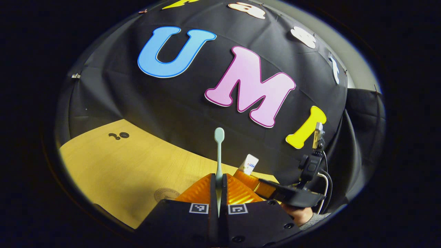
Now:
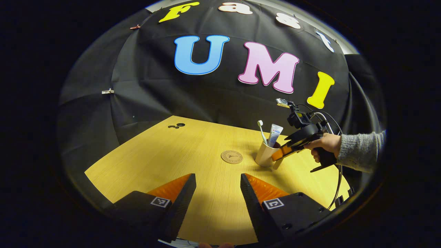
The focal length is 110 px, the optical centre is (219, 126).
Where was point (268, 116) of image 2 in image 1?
[231, 150]
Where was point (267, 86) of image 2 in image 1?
[242, 113]
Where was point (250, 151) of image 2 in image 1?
hidden
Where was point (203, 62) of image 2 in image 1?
[168, 62]
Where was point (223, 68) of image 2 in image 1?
[191, 75]
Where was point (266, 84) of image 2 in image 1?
[241, 110]
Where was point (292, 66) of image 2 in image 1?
[284, 93]
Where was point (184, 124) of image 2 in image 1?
[128, 136]
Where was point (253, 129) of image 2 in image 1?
[211, 158]
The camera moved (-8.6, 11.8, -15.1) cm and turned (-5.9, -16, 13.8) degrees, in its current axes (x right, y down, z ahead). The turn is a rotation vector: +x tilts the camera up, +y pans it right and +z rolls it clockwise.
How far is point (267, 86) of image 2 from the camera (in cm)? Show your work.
Match in image 1: (242, 113)
Lens distortion: too large to triangulate
Estimated depth ≈ 57.3 cm
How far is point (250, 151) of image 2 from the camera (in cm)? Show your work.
Match in image 1: hidden, so can't triangulate
Estimated depth ≈ 48.1 cm
